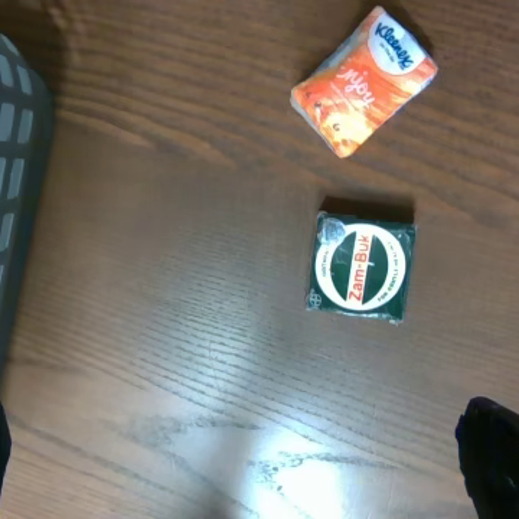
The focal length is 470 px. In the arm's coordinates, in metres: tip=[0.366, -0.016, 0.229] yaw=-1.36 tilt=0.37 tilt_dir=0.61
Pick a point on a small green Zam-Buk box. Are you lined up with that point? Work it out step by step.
Small green Zam-Buk box: at (364, 247)
Spot straight below the gripper: (278, 267)
Error right in the picture ≈ 0.054 m
Error up in the picture ≈ 0.018 m
Picture right, in the arm's axes = (cos(yaw), sin(yaw)) = (cos(-1.36), sin(-1.36)) = (0.209, -0.978)
Picture up, in the arm's axes = (-sin(yaw), cos(yaw)) = (0.978, 0.209)
Move = error right × picture right + error up × picture up = 0.054 × (0.209, -0.978) + 0.018 × (0.978, 0.209) = (0.029, -0.049) m
Goal = tip + move = (0.366, -0.016) + (0.029, -0.049) = (0.395, -0.065) m
Length of the move = √(0.029² + (-0.049)²) = 0.057 m
Lined up (within 0.02 m)? 0.057 ≥ 0.02, so no
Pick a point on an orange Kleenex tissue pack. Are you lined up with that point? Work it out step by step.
Orange Kleenex tissue pack: at (376, 72)
Spot straight below the gripper: (278, 267)
Error right in the picture ≈ 0.057 m
Error up in the picture ≈ 0.121 m
Picture right, in the arm's axes = (cos(yaw), sin(yaw)) = (cos(-1.36), sin(-1.36)) = (0.209, -0.978)
Picture up, in the arm's axes = (-sin(yaw), cos(yaw)) = (0.978, 0.209)
Move = error right × picture right + error up × picture up = 0.057 × (0.209, -0.978) + 0.121 × (0.978, 0.209) = (0.130, -0.030) m
Goal = tip + move = (0.366, -0.016) + (0.130, -0.030) = (0.496, -0.046) m
Length of the move = √(0.130² + (-0.030)²) = 0.133 m
Lined up (within 0.02 m)? 0.133 ≥ 0.02, so no
